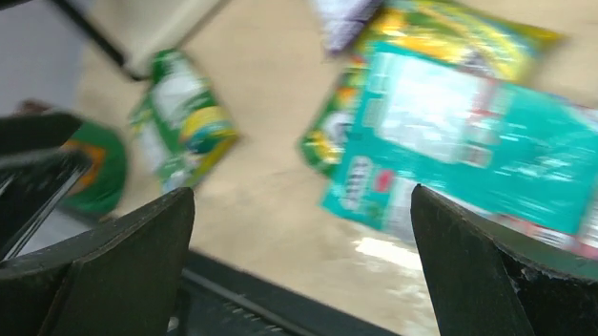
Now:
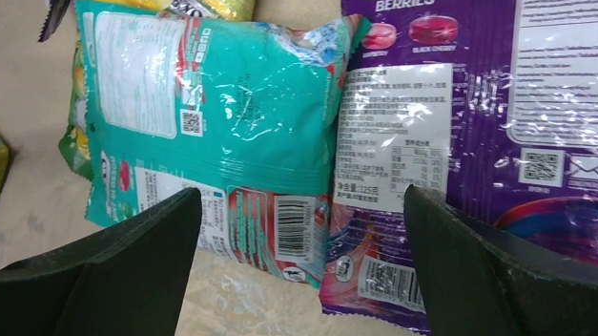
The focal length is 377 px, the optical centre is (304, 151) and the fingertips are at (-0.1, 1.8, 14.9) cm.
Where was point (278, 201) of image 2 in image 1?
[535, 230]
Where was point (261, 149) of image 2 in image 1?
[541, 190]
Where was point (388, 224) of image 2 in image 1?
out of view
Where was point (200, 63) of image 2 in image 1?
[497, 114]
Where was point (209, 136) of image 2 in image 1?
[490, 169]
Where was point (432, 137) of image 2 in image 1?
out of view
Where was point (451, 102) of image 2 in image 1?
out of view
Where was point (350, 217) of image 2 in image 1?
out of view
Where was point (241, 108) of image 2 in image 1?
[532, 156]
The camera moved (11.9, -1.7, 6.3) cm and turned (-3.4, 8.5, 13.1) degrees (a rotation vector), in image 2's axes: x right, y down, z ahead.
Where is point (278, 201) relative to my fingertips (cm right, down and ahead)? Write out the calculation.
Same point in image 1: (535, 230)
Lens distortion: small
Corrected for the turn = (535, 230) rotated by (3.4, -8.5, -13.1) degrees = (471, 158)
Shift in x = 471 - 278 = 193 px
Pixels from centre = 471 - 304 = 167 px
Depth = (focal length * move right - pixels from centre * move ahead) / shift = (377 * 11.9 - 167 * 6.3) / 193 = (4486.3 - 1052.1) / 193 = 3434.2 / 193 = 17.8 cm
Right of the camera = (x - centre x) * depth / focal length = (278 - 304) * 17.8 / 377 = -1.2 cm
Down from the camera = (y - centre y) * depth / focal length = (201 - 151) * 17.8 / 377 = 2.4 cm
Offset = (right, down, depth) - fingertips = (-1.2, 2.4, 17.8) - (-0.1, 1.8, 14.9) = (-1.1, 0.6, 2.9) cm
Is that point where the fingertips would close? no
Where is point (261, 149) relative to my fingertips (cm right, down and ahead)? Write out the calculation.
Same point in image 1: (541, 190)
Lens distortion: small
Corrected for the turn = (541, 190) rotated by (3.4, -8.5, -13.1) degrees = (469, 121)
Shift in x = 469 - 261 = 208 px
Pixels from centre = 469 - 304 = 165 px
Depth = (focal length * move right - pixels from centre * move ahead) / shift = (377 * 11.9 - 165 * 6.3) / 208 = (4486.3 - 1039.5) / 208 = 3446.8 / 208 = 16.6 cm
Right of the camera = (x - centre x) * depth / focal length = (261 - 304) * 16.6 / 377 = -1.9 cm
Down from the camera = (y - centre y) * depth / focal length = (149 - 151) * 16.6 / 377 = -0.1 cm
Offset = (right, down, depth) - fingertips = (-1.9, -0.1, 16.6) - (-0.1, 1.8, 14.9) = (-1.8, -1.9, 1.7) cm
Is that point where the fingertips would close? no
